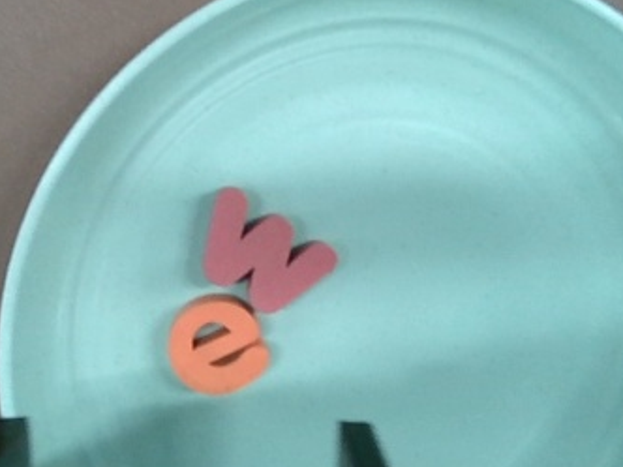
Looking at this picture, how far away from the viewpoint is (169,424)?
0.642 ft

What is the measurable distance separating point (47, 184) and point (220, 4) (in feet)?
0.186

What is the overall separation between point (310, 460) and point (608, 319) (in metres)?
0.093

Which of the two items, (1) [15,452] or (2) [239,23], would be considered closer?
(1) [15,452]

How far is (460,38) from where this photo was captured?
0.190m

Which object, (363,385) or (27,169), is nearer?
(27,169)

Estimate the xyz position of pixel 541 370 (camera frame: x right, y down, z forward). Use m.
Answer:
(0.065, 0.039, 0.217)

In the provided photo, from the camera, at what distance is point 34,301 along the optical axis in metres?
0.166

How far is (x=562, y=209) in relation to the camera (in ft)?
0.684

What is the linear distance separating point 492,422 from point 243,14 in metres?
0.134

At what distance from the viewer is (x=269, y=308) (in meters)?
0.192

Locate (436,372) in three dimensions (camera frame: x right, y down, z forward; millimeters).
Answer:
(34, 39, 211)

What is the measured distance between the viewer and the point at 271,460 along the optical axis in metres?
0.204

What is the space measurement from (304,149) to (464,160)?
44 millimetres

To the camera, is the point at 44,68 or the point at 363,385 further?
the point at 363,385

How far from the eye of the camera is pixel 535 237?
0.686ft

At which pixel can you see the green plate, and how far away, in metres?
(531, 209), 0.207 metres

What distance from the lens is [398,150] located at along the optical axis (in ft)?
0.645
